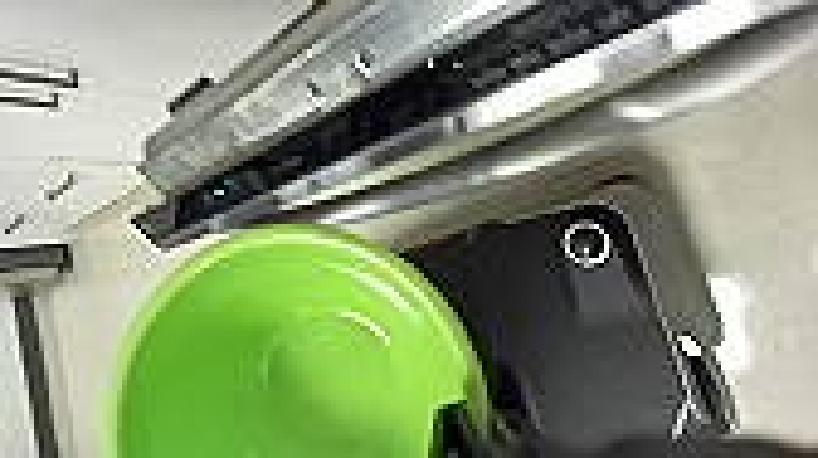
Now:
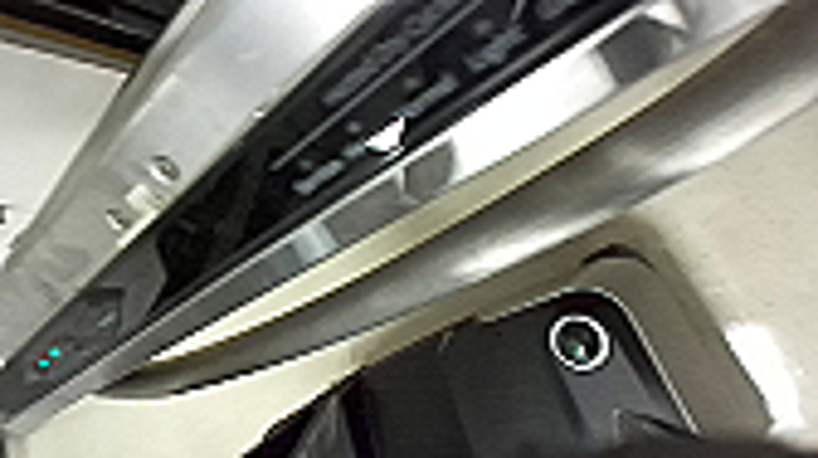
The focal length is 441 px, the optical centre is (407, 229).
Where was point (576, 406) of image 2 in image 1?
[574, 294]
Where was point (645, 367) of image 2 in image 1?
[634, 268]
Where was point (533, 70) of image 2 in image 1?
[629, 27]
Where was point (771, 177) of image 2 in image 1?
[774, 131]
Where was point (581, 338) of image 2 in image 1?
[589, 242]
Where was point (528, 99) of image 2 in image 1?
[620, 45]
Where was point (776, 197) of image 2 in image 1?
[773, 149]
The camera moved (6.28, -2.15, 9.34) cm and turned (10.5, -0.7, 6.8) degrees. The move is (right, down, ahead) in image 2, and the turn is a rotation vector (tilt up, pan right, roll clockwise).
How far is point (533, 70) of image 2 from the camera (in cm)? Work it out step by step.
Match in image 1: (629, 27)
Lens distortion: small
With the camera's turn undone = (629, 27) rotated by (-10.5, 0.7, -6.8) degrees = (601, 94)
Parallax in x = 601 − 533 = 68 px
Pixels from centre = 601 − 407 = 194 px
Depth = (focal length × move right − pixels from centre × move ahead) ÷ parallax = (441 × 6.28 − 194 × 9.34) ÷ 68 = (2769.48 − 1811.96) ÷ 68 = 957.52 ÷ 68 = 14.1 cm
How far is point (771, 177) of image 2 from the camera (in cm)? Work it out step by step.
Match in image 1: (774, 131)
Lens distortion: small
With the camera's turn undone = (774, 131) rotated by (-10.5, 0.7, -6.8) degrees = (762, 171)
Parallax in x = 762 − 771 = -9 px, too small to triangulate
Depth by eye ≈ 57.3 cm
